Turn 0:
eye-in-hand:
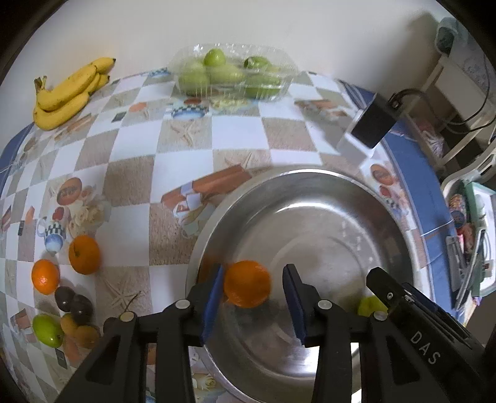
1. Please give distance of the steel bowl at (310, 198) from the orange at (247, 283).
Around 11.0 centimetres, point to point.
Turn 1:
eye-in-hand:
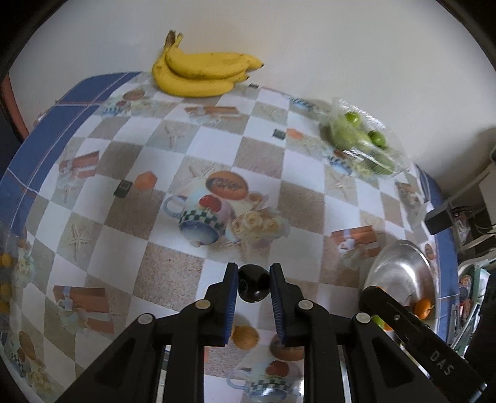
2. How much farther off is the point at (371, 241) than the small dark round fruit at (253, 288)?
That's about 12.6 centimetres.
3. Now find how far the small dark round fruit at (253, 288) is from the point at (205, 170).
16.6 centimetres or so.
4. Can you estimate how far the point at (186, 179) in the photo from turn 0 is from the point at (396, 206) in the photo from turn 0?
~28.0 centimetres
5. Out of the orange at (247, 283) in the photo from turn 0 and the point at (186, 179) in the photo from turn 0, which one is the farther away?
The point at (186, 179) in the photo from turn 0 sits farther back.
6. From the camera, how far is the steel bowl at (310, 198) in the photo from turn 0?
18.9 centimetres from the camera.
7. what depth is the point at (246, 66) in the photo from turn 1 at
I'd say 27.4 centimetres.
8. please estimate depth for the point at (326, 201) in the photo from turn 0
Close to 19.1 centimetres.
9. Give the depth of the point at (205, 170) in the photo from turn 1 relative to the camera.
That's 23.2 centimetres.
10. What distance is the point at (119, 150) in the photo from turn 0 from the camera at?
I'd estimate 18.5 centimetres.
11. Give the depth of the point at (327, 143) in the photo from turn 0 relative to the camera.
I'd say 23.8 centimetres.
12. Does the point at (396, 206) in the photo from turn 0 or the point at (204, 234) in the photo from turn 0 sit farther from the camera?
The point at (396, 206) in the photo from turn 0 is farther.
